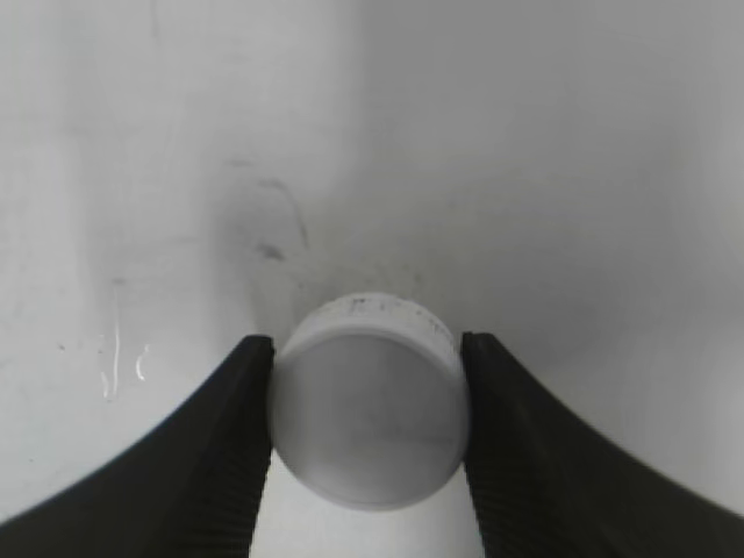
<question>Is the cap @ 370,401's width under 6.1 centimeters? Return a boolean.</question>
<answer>true</answer>
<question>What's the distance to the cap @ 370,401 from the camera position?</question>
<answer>10.6 centimeters.</answer>
